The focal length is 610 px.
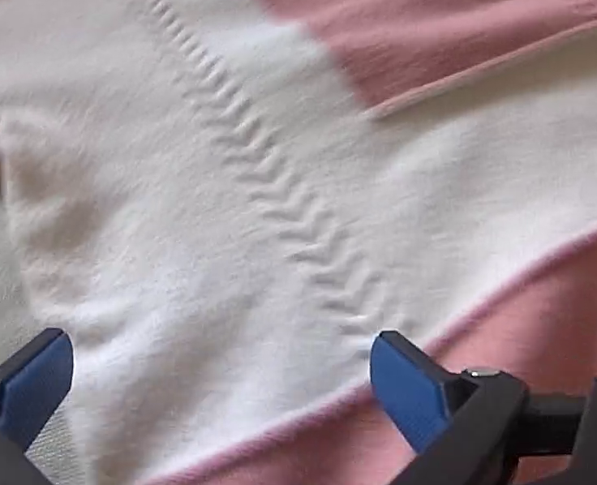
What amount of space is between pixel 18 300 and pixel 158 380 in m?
0.06

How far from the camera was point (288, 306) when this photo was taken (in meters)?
0.19

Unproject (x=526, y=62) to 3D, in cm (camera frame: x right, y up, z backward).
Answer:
(11.8, 8.8, -28.2)

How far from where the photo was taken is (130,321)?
18.6 cm

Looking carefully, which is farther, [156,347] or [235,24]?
[235,24]

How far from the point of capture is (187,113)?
0.803 ft

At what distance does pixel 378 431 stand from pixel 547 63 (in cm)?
21.1

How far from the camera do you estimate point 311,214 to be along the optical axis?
21.7 centimetres

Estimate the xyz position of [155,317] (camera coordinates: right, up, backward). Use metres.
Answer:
(-0.045, -0.024, -0.187)

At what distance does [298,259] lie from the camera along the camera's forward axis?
20.5cm

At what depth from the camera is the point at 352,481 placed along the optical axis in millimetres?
164

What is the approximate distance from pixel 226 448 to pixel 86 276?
0.08 metres

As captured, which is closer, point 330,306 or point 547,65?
point 330,306

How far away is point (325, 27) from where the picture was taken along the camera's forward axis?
0.933 ft

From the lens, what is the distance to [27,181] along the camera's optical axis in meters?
0.21

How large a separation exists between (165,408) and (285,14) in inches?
8.33

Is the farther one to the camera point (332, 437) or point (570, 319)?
point (570, 319)

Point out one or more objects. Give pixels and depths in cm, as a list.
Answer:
- sweater [195,136]: 23.8 cm
